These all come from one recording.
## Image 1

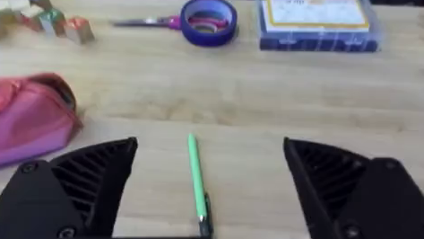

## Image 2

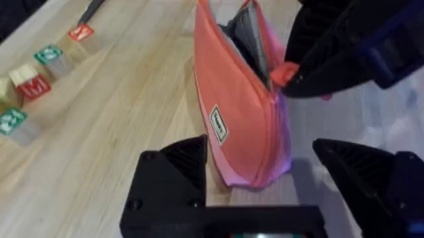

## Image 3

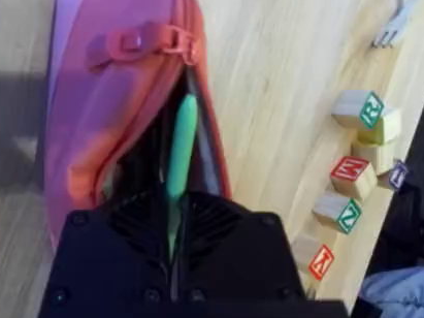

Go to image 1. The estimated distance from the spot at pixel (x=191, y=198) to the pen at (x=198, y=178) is 24 mm.
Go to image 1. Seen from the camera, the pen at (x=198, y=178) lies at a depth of 383 mm.
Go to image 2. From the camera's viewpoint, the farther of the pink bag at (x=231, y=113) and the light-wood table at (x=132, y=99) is the light-wood table.
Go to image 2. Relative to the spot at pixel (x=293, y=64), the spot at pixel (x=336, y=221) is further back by 68 mm.
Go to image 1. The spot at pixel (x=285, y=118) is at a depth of 450 mm.
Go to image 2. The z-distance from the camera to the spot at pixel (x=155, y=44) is 373 mm.
